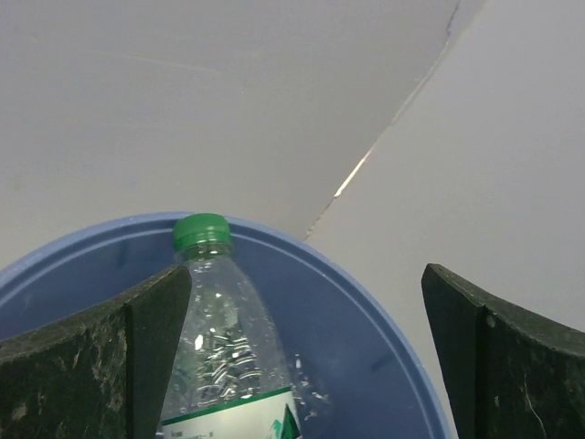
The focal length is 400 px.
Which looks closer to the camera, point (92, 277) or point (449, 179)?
point (92, 277)

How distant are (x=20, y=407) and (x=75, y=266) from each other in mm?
149

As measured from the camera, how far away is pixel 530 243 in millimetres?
382

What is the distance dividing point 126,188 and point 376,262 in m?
0.33

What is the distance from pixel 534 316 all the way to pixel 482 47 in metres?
0.41

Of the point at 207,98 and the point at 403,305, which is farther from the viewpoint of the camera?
the point at 403,305

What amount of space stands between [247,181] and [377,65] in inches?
7.50

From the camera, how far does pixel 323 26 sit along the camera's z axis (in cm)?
34.2

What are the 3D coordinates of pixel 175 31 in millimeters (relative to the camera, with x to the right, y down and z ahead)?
(-81, -131, 283)

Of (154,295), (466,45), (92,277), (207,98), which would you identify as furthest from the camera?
(466,45)

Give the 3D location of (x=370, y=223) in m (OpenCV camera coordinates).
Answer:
(0.110, 0.006, 0.547)

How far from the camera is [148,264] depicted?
242 millimetres

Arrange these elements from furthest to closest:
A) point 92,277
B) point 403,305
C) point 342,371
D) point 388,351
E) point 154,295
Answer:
point 403,305
point 342,371
point 388,351
point 92,277
point 154,295

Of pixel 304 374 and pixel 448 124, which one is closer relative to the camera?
pixel 304 374

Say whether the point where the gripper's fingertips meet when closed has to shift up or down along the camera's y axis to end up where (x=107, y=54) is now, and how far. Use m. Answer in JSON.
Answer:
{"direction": "up", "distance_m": 0.130}

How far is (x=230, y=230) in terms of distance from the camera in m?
0.26

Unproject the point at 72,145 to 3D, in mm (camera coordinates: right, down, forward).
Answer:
(-170, -57, 319)

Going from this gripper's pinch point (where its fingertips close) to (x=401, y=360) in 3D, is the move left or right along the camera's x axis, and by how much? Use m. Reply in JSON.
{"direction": "right", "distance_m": 0.066}

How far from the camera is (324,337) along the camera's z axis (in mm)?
288

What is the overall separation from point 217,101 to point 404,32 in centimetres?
20.4

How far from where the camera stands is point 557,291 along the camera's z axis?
0.36 meters

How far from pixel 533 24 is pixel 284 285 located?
35.3 centimetres

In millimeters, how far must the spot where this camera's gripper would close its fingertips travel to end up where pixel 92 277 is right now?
130

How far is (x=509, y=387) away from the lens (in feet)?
0.26

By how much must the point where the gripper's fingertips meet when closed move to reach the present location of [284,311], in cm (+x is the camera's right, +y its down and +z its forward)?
(-1.0, 4.8, 14.2)

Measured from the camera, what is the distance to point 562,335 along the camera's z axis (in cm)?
7.7

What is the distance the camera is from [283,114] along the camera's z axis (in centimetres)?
39.9
